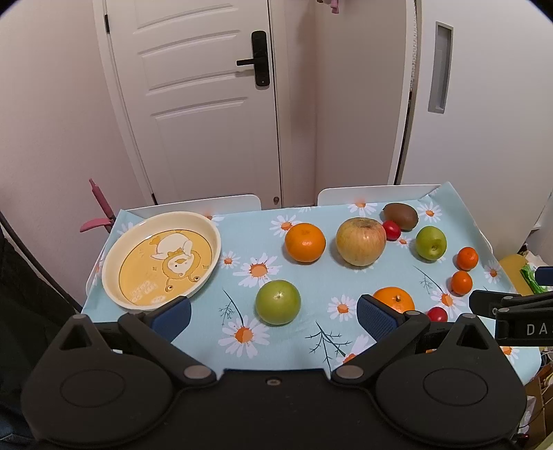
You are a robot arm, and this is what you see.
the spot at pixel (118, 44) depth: 78 cm.
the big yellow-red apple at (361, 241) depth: 32 cm.
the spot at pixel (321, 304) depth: 32 cm.
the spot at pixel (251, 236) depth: 42 cm.
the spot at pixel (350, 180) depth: 80 cm.
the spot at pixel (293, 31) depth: 86 cm.
